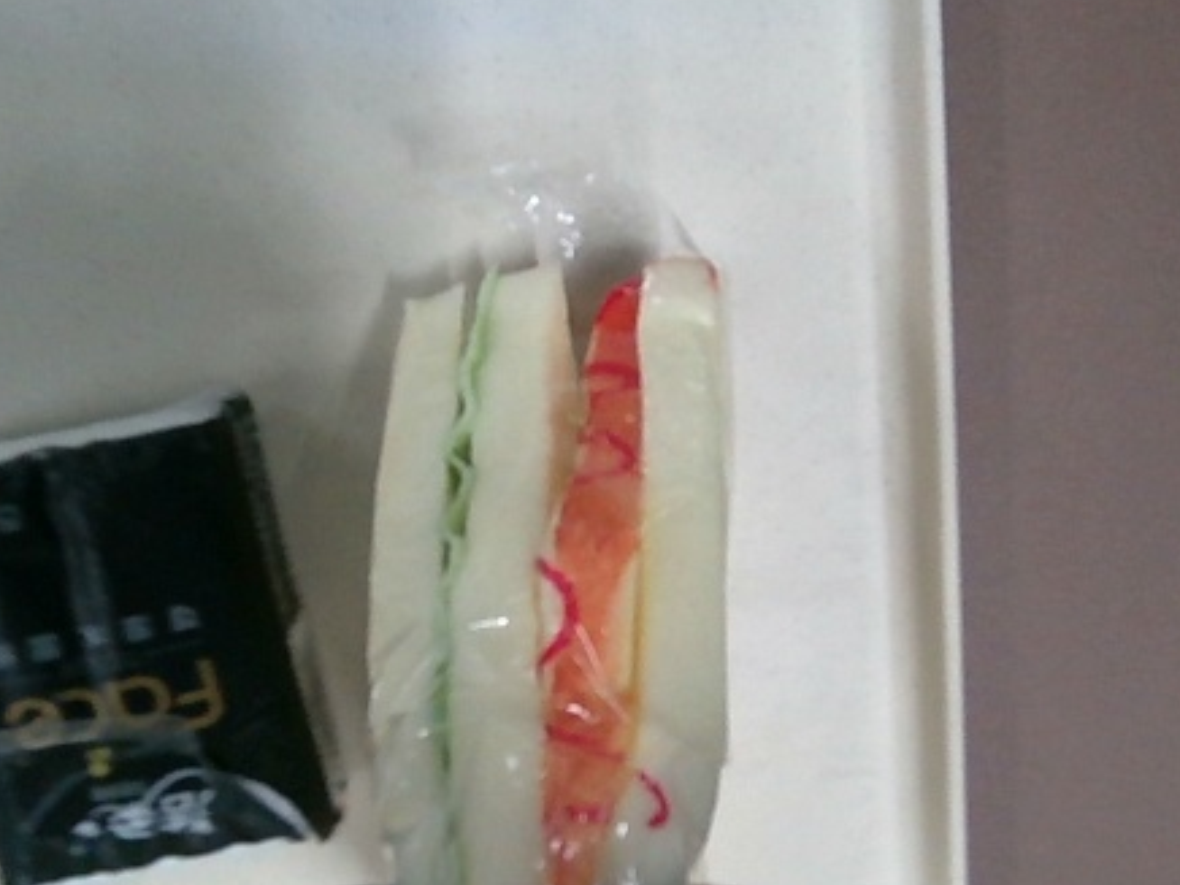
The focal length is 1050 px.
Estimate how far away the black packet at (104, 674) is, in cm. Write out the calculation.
Actual size: about 6.8 cm
Opposite edges: (59, 444), (142, 864)
Size in pixels = sqrt((142 - 59)^2 + (864 - 444)^2) = 428 px
Depth = focal length * actual size / size in pixels = 1050 * 6.8 / 428 = 16.7 cm
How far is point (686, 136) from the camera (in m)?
0.185
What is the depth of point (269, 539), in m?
0.172
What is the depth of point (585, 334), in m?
0.187
